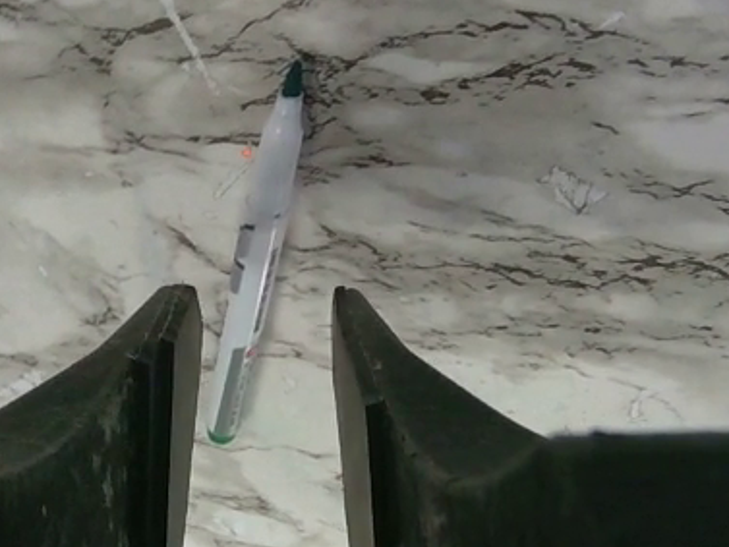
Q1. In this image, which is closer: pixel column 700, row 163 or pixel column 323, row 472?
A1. pixel column 700, row 163

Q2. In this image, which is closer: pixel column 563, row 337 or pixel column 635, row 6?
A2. pixel column 635, row 6

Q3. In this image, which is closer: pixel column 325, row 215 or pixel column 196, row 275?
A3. pixel column 325, row 215

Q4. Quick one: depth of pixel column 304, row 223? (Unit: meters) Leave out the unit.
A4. 0.169

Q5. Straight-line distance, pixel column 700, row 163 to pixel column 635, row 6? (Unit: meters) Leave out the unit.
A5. 0.032

